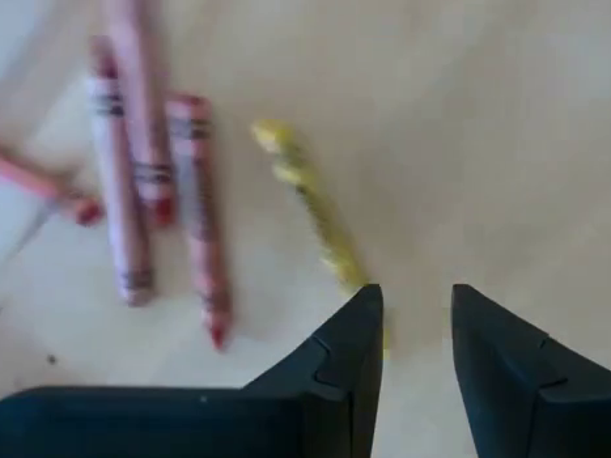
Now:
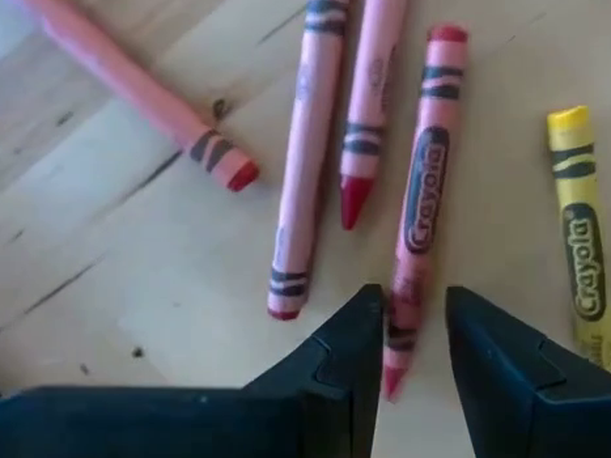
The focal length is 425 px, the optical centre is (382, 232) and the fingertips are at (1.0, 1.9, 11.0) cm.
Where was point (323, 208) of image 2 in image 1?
[145, 225]
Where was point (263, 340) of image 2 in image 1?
[128, 326]
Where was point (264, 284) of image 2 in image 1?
[117, 284]
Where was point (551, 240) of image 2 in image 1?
[293, 213]
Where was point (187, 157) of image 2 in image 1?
[52, 211]
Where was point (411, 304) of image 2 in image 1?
[210, 276]
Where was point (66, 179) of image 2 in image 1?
out of view
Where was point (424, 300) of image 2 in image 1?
[224, 273]
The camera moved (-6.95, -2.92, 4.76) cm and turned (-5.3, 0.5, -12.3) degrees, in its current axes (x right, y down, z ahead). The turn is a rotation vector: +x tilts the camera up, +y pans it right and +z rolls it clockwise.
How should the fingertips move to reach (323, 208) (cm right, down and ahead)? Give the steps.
Same point in image 1: (145, 225)
Lens distortion: small
Corrected for the turn = (145, 225) rotated by (5.3, -0.5, 12.3) degrees = (149, 134)
Shift in x = 149 - 323 = -174 px
Pixels from centre = 149 - 382 = -233 px
Depth = (focal length * move right - pixels from centre * move ahead) / shift = (425 * (-6.95) - (-233) * 4.76) / (-174) = (-2953.75 - (-1109.08)) / (-174) = -1844.67 / (-174) = 10.6 cm
Right of the camera = (x - centre x) * depth / focal length = (323 - 382) * 10.6 / 425 = -1.5 cm
Down from the camera = (y - centre y) * depth / focal length = (208 - 232) * 10.6 / 425 = -0.6 cm
Offset = (right, down, depth) - fingertips = (-1.5, -0.6, 10.6) - (1.0, 1.9, 11.0) = (-2.5, -2.5, -0.4) cm
Would the fingertips close on that exact spot? no
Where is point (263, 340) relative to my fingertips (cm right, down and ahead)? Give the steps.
Same point in image 1: (128, 326)
Lens distortion: small
Corrected for the turn = (128, 326) rotated by (5.3, -0.5, 12.3) degrees = (116, 230)
Shift in x = 116 - 263 = -147 px
Pixels from centre = 116 - 382 = -266 px
Depth = (focal length * move right - pixels from centre * move ahead) / shift = (425 * (-6.95) - (-266) * 4.76) / (-147) = (-2953.75 - (-1266.16)) / (-147) = -1687.59 / (-147) = 11.5 cm
Right of the camera = (x - centre x) * depth / focal length = (263 - 382) * 11.5 / 425 = -3.2 cm
Down from the camera = (y - centre y) * depth / focal length = (340 - 232) * 11.5 / 425 = 2.9 cm
Offset = (right, down, depth) - fingertips = (-3.2, 2.9, 11.5) - (1.0, 1.9, 11.0) = (-4.2, 1.0, 0.5) cm
Would the fingertips close on that exact spot? maybe
